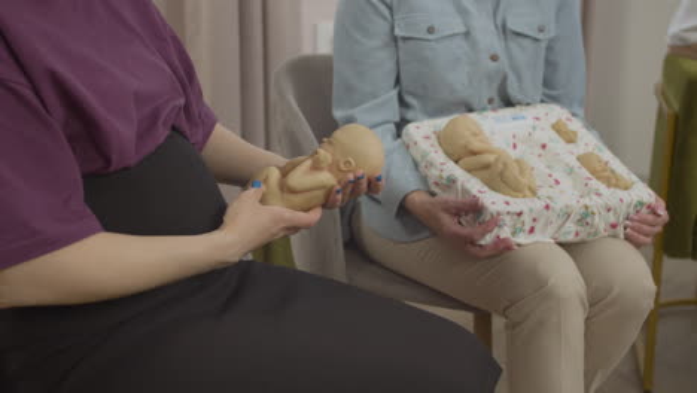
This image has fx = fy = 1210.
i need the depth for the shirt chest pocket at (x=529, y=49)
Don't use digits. one hundred eighty-eight centimetres
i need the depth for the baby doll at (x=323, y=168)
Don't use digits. one hundred forty-three centimetres
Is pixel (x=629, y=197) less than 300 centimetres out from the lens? yes
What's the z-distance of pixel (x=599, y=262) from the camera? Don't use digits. one hundred sixty-nine centimetres
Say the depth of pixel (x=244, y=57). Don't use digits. two hundred thirty-seven centimetres
